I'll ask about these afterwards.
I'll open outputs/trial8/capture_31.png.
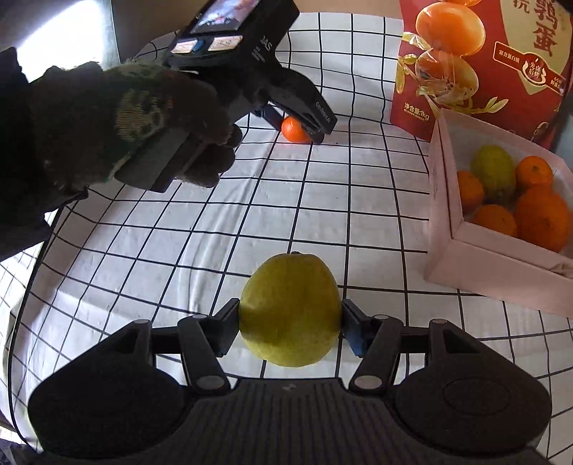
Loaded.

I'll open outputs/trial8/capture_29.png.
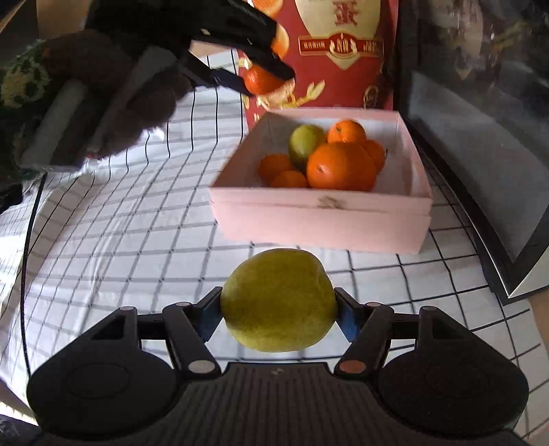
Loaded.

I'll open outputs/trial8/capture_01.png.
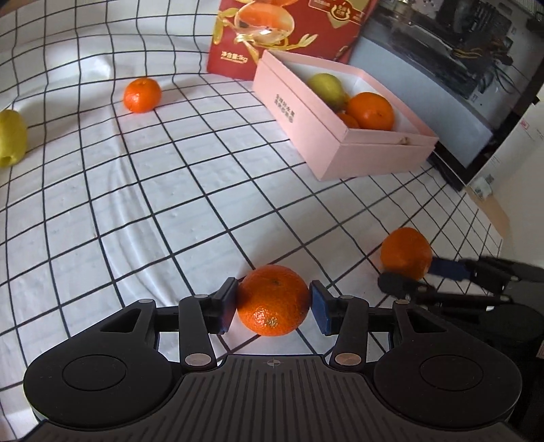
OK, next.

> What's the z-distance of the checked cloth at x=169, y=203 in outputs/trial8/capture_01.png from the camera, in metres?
Roughly 0.193 meters
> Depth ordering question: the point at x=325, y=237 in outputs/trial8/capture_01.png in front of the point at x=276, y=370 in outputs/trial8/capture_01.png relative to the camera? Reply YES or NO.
NO
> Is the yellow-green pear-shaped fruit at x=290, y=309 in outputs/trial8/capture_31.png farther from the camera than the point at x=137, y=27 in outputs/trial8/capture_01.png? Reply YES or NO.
NO
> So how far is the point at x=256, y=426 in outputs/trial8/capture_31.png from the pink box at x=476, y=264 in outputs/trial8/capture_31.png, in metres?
Roughly 0.181 meters
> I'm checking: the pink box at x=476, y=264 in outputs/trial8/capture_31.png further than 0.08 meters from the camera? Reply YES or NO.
YES
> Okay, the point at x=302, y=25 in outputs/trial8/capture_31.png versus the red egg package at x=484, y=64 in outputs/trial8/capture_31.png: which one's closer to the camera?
The red egg package at x=484, y=64 in outputs/trial8/capture_31.png
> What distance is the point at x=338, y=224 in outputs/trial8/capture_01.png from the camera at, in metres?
Roughly 0.229 meters
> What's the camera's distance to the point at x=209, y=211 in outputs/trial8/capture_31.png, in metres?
Roughly 0.254 meters
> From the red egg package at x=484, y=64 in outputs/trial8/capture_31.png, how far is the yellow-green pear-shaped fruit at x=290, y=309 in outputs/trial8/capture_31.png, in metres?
Roughly 0.333 meters
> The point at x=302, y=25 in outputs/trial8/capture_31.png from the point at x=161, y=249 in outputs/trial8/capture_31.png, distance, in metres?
Roughly 0.357 meters
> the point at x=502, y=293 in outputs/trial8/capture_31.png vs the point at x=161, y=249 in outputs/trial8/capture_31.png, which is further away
The point at x=161, y=249 in outputs/trial8/capture_31.png
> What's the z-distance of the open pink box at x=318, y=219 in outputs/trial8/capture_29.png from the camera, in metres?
Roughly 0.222 meters
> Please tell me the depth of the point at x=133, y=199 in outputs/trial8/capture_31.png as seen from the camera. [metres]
Roughly 0.281 meters
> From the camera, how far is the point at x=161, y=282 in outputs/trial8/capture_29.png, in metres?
Roughly 0.237 meters
